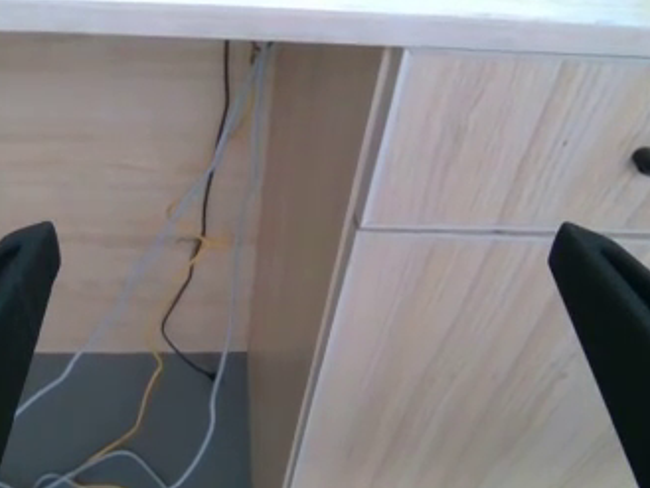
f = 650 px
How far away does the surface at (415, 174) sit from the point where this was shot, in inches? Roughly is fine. ~16 in
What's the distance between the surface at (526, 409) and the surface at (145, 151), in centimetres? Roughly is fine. ~63 cm
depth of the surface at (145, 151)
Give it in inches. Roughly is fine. ~37 in
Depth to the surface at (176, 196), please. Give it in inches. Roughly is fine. ~40 in
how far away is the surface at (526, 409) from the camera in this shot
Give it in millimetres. ~648 mm
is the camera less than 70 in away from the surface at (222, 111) yes
